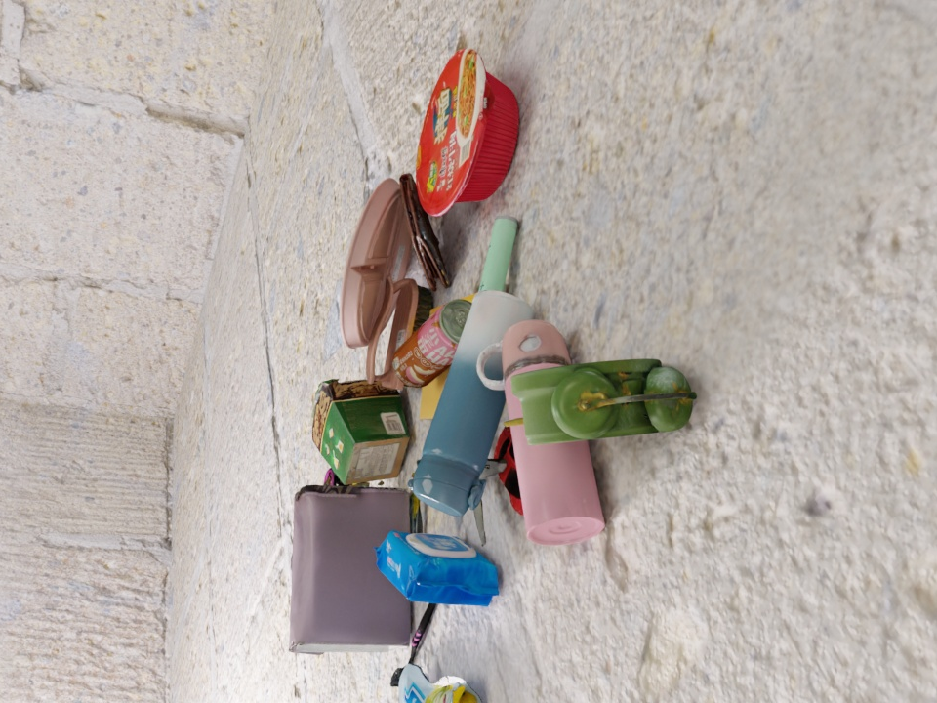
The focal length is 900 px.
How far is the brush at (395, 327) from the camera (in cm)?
116.5
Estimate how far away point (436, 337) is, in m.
1.00
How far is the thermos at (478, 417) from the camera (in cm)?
86.8
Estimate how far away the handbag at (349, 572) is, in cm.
111.4
